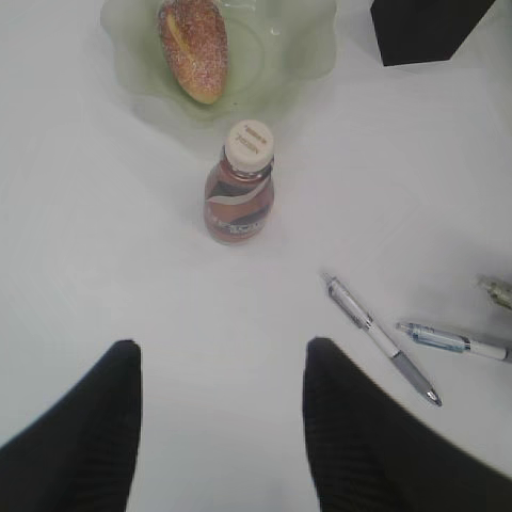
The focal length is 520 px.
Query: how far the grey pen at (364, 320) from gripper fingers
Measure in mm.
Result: About 370 millimeters.
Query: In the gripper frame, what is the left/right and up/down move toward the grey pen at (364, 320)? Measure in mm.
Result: Right by 128 millimeters / down by 161 millimeters.
